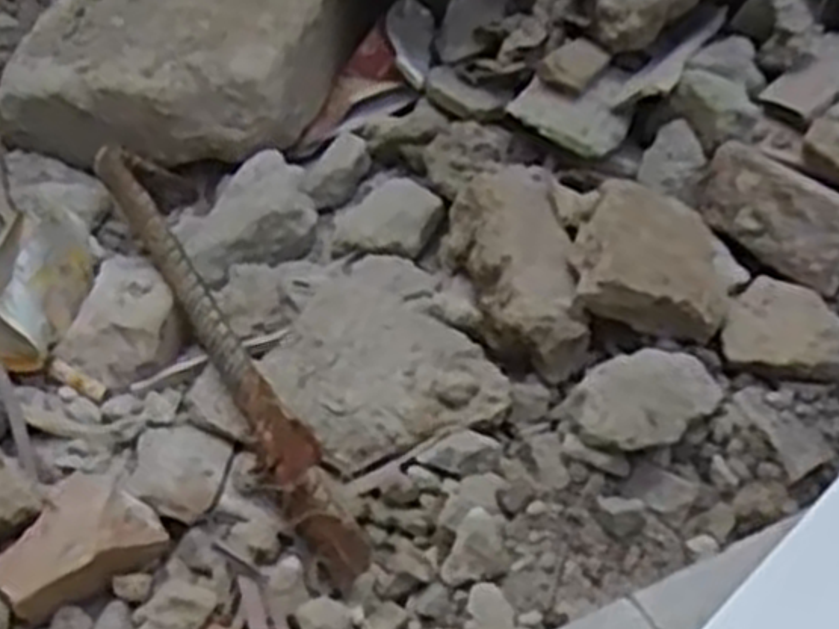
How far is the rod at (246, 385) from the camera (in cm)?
63.0
